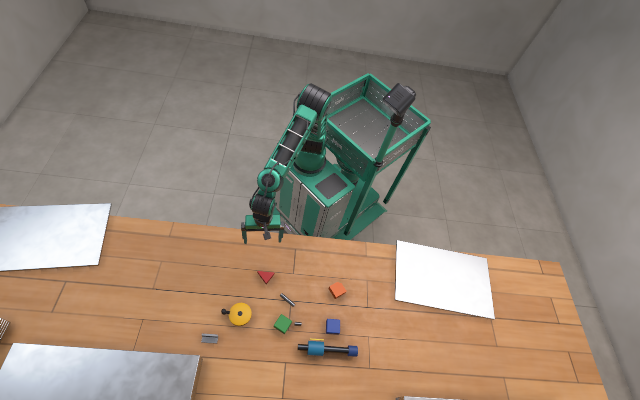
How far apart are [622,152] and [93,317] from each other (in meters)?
3.310

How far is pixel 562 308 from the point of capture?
5.364 feet

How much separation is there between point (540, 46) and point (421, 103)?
1.294m

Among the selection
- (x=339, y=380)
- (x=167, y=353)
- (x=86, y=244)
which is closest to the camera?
(x=167, y=353)

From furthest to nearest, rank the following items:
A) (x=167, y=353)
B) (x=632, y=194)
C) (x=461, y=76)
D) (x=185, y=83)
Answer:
(x=461, y=76), (x=185, y=83), (x=632, y=194), (x=167, y=353)

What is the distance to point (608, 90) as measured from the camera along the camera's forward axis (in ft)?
8.607

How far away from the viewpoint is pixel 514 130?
344.6 centimetres

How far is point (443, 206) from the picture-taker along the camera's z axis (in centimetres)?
280.6

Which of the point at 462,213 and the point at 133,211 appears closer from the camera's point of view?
the point at 133,211

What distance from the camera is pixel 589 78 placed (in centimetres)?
280.8

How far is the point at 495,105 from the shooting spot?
3.619 m

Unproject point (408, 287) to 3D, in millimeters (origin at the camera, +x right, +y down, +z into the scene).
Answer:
(400, 395, 1567)

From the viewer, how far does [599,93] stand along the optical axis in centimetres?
269.9

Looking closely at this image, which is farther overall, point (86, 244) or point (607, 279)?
point (607, 279)

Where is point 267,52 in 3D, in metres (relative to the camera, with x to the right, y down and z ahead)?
(-0.537, -1.508, 3.544)

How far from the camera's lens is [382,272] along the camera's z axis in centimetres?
160.1

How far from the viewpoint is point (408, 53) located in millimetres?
3762

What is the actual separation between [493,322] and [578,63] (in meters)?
2.613

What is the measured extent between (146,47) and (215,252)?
2.734 metres

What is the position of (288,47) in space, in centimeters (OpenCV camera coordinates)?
(-33.1, -160.1, 364.0)

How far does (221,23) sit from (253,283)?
3096 millimetres

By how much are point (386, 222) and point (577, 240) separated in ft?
5.060

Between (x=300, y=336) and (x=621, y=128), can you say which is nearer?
(x=300, y=336)
